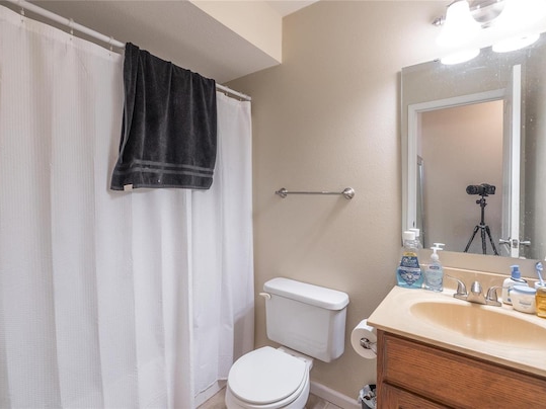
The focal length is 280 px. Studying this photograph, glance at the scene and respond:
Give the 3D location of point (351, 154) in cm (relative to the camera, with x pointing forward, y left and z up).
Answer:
(152, -43, 28)

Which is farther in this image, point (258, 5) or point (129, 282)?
point (258, 5)

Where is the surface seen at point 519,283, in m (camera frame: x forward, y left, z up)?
(1.06, -0.94, -0.30)

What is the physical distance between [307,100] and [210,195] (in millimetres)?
833

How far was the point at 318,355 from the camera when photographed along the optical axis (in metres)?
1.49

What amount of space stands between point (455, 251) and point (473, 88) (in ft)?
2.36

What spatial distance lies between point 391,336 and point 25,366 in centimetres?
135

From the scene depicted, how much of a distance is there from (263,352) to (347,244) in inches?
28.9

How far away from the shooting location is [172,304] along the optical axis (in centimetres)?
151

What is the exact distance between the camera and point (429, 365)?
85cm

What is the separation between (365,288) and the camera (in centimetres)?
149

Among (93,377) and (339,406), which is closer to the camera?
(93,377)

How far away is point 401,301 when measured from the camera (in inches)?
44.2

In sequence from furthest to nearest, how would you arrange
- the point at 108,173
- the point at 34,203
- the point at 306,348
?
the point at 306,348 → the point at 108,173 → the point at 34,203

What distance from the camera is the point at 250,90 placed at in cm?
194

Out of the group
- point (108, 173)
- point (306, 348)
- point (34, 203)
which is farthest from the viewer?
point (306, 348)

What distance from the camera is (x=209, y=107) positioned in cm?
163

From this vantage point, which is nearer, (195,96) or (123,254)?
(123,254)

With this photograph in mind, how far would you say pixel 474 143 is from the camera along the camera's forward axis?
3.99 feet

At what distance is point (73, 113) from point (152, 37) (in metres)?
0.62

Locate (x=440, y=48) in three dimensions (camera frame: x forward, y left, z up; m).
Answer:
(1.28, -0.77, 0.72)

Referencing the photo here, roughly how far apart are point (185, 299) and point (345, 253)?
0.92m

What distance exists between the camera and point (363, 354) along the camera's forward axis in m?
1.08
